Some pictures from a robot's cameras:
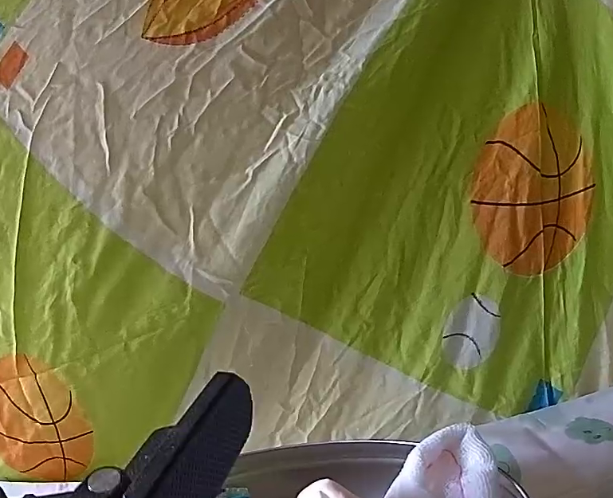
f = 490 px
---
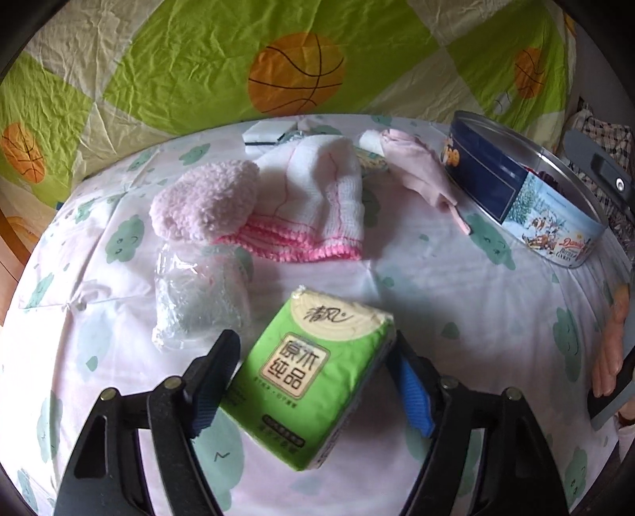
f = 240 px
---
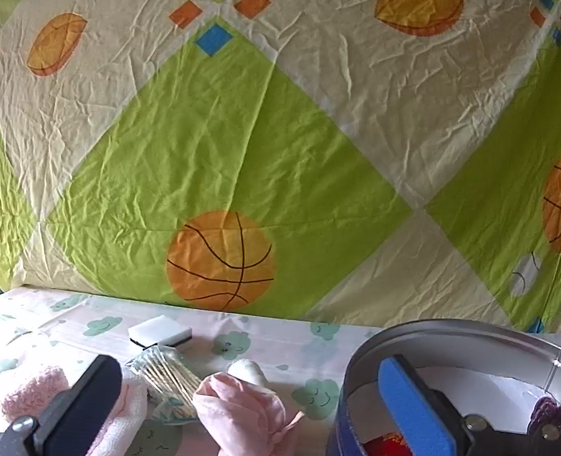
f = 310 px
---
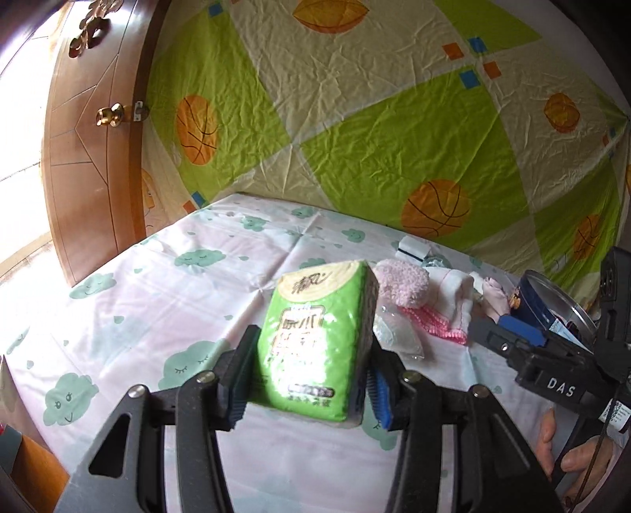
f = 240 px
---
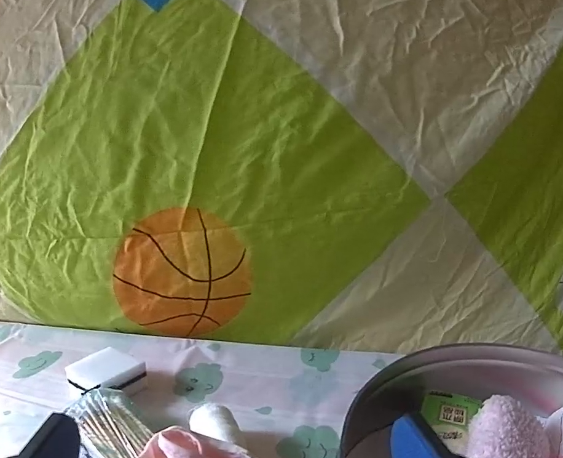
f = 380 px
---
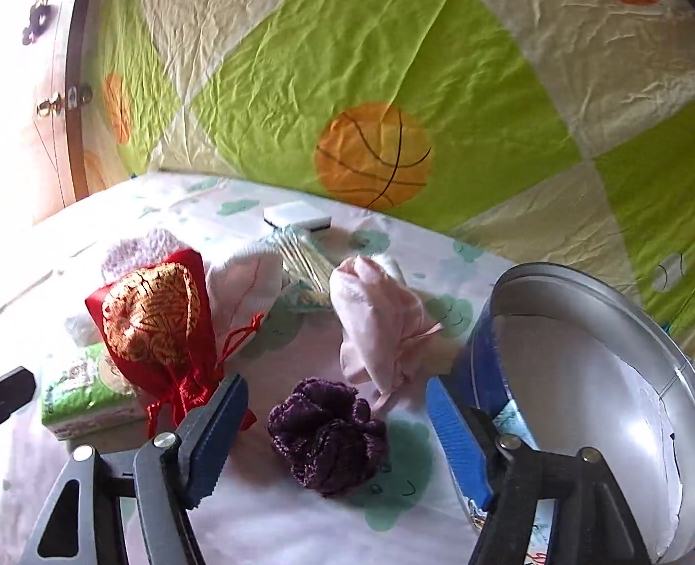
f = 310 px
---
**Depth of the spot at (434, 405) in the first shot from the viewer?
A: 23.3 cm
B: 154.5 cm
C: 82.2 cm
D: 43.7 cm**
D

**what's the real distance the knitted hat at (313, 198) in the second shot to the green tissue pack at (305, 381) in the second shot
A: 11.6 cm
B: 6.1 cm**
A

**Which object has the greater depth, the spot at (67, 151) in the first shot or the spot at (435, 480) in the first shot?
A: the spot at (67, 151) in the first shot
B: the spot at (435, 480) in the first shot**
A

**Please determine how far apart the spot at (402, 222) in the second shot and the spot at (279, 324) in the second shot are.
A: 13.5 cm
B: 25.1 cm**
A

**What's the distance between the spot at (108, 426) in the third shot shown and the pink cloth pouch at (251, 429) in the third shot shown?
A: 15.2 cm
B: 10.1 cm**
B

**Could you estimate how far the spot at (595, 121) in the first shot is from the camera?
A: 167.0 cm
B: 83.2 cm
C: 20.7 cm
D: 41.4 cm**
D

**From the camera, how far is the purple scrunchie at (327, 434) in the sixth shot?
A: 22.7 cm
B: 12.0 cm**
B

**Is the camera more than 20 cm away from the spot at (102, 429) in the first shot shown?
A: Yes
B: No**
A

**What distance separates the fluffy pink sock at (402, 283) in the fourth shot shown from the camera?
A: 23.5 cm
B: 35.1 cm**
A

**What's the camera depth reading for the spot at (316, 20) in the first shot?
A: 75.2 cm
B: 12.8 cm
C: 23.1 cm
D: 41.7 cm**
D

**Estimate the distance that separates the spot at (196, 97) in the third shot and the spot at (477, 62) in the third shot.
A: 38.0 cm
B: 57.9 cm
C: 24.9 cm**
A

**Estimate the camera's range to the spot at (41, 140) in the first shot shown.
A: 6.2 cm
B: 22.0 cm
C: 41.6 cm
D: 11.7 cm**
C

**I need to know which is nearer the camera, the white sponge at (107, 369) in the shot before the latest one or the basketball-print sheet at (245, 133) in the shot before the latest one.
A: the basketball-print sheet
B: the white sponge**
B

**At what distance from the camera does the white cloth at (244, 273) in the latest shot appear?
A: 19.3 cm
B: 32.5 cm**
A

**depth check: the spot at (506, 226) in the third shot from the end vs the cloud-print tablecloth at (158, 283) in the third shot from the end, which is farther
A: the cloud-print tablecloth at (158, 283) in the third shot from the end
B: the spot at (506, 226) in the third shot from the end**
B

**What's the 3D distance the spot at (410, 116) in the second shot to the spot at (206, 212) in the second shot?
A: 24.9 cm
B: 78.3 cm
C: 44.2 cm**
C

